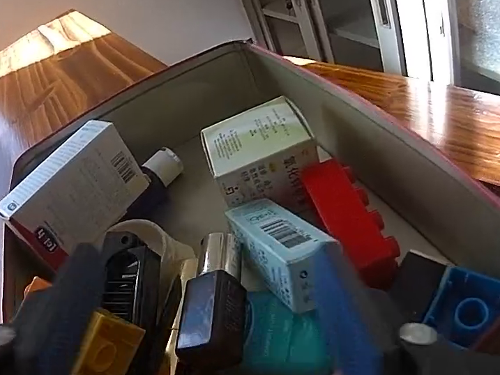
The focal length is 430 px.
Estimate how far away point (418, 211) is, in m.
0.181
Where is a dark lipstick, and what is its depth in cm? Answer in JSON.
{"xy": [210, 310], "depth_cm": 15.3}
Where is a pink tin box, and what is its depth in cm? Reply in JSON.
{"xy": [458, 181], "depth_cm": 14.0}
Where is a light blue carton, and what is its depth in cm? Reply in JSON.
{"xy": [280, 254], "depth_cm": 15.5}
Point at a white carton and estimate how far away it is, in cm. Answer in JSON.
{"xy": [74, 195], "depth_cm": 21.3}
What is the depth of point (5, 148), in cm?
43.7
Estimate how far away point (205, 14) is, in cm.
160.8
